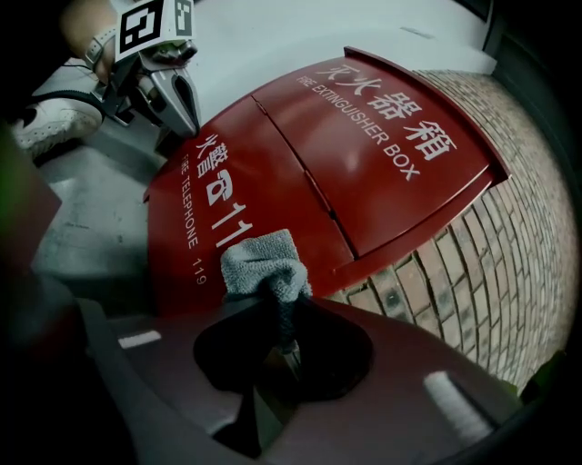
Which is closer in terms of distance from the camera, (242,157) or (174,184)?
(242,157)

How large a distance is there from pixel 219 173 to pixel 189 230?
8.5 cm

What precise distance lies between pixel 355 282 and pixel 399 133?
15.3 centimetres

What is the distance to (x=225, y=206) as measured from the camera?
5.84 inches

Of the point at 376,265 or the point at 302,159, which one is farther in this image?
the point at 302,159

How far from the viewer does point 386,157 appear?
0.103m

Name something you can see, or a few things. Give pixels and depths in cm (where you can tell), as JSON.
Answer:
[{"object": "white shoe", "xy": [46, 126]}, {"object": "grey cloth", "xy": [264, 264], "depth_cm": 10.3}, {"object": "grey floor", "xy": [90, 218]}]

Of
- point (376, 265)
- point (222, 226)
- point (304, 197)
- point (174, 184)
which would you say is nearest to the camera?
point (376, 265)

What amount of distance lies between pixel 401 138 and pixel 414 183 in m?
0.051

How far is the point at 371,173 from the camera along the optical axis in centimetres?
10.6

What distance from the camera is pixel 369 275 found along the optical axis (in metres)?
0.094

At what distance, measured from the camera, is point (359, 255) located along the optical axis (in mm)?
99

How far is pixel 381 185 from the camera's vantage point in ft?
0.333

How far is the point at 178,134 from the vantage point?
13.4 cm

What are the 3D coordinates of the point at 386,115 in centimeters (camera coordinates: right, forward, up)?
(10.8, 10.7, 12.4)

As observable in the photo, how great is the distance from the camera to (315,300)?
0.092 meters

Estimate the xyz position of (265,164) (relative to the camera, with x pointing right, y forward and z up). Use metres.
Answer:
(-0.024, 0.141, 0.069)

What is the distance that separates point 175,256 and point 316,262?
19.4 centimetres
